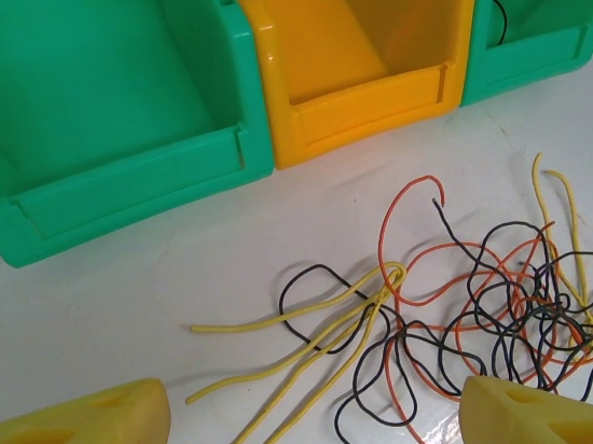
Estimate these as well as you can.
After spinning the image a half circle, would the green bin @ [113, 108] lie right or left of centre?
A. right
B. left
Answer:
A
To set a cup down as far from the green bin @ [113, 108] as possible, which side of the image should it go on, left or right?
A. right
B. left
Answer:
A
